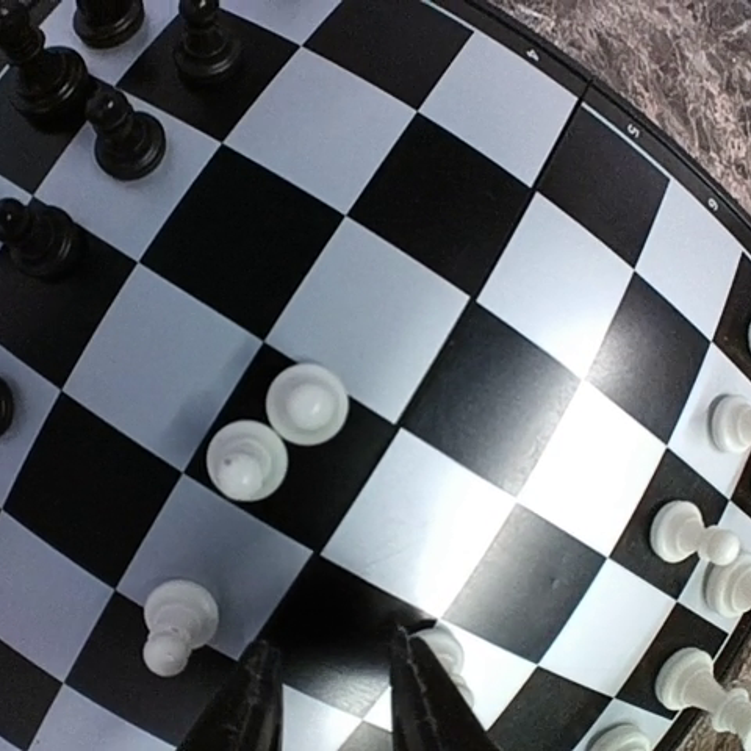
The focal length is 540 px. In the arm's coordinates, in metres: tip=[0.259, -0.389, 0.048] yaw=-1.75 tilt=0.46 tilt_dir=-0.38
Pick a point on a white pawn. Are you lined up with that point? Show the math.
White pawn: at (679, 532)
Where the gripper would land: (329, 627)
Offset right in the image ≈ 0.084 m
Offset up in the image ≈ 0.016 m
Image right, in the arm's axes = (cos(yaw), sin(yaw)) = (cos(-1.75), sin(-1.75)) = (-0.178, -0.984)
Image up, in the arm's axes = (-sin(yaw), cos(yaw)) = (0.984, -0.178)
Move = offset right * image right + offset up * image up = 0.084 * (-0.178, -0.984) + 0.016 * (0.984, -0.178) = (0.001, -0.086) m
New position = tip + move = (0.259, -0.389) + (0.001, -0.086) = (0.260, -0.475) m
Length of the move = sqrt(0.001^2 + (-0.086)^2) = 0.086 m
Lined up (within 0.02 m)? 0.086 >= 0.02, so no
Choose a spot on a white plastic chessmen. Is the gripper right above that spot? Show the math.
White plastic chessmen: at (179, 609)
Where the gripper would land: (329, 627)
Offset right in the image ≈ -0.031 m
Offset up in the image ≈ 0.009 m
Image right, in the arm's axes = (cos(yaw), sin(yaw)) = (cos(-1.75), sin(-1.75)) = (-0.178, -0.984)
Image up, in the arm's axes = (-sin(yaw), cos(yaw)) = (0.984, -0.178)
Move = offset right * image right + offset up * image up = -0.031 * (-0.178, -0.984) + 0.009 * (0.984, -0.178) = (0.014, 0.029) m
New position = tip + move = (0.259, -0.389) + (0.014, 0.029) = (0.273, -0.360) m
Length of the move = sqrt(0.014^2 + 0.029^2) = 0.032 m
Lined up (within 0.02 m)? 0.032 >= 0.02, so no
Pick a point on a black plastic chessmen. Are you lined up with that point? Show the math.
Black plastic chessmen: at (130, 144)
Where the gripper would land: (329, 627)
Offset right in the image ≈ -0.040 m
Offset up in the image ≈ 0.103 m
Image right, in the arm's axes = (cos(yaw), sin(yaw)) = (cos(-1.75), sin(-1.75)) = (-0.178, -0.984)
Image up, in the arm's axes = (-sin(yaw), cos(yaw)) = (0.984, -0.178)
Move = offset right * image right + offset up * image up = -0.040 * (-0.178, -0.984) + 0.103 * (0.984, -0.178) = (0.108, 0.021) m
New position = tip + move = (0.259, -0.389) + (0.108, 0.021) = (0.367, -0.368) m
Length of the move = sqrt(0.108^2 + 0.021^2) = 0.110 m
Lined up (within 0.02 m)? 0.110 >= 0.02, so no
